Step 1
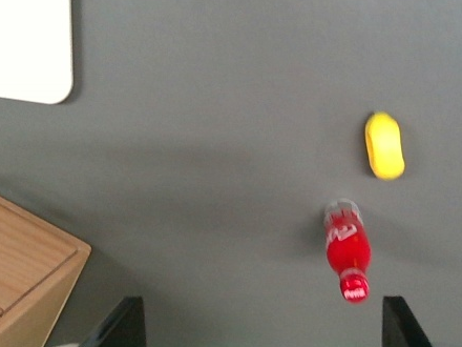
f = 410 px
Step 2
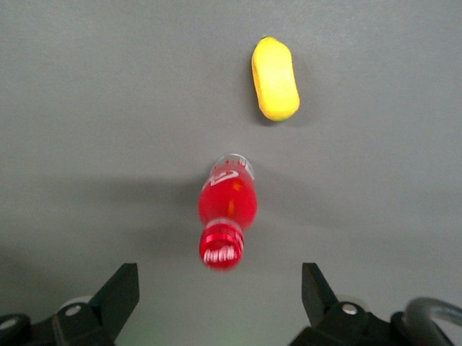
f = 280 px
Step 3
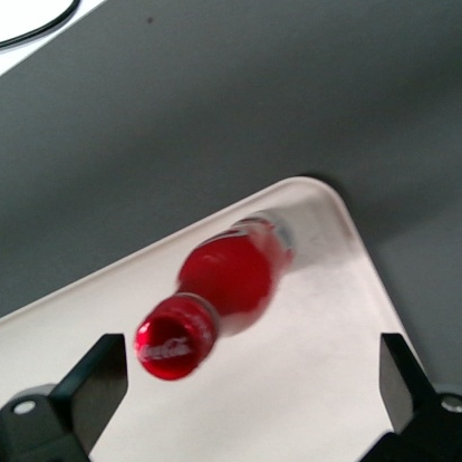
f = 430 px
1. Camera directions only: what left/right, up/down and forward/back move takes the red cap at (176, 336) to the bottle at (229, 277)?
right: 1.4 cm / up: 1.3 cm / forward: 4.6 cm
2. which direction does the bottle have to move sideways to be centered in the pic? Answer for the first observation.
left
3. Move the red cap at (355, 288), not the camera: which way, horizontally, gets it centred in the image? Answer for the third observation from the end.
left
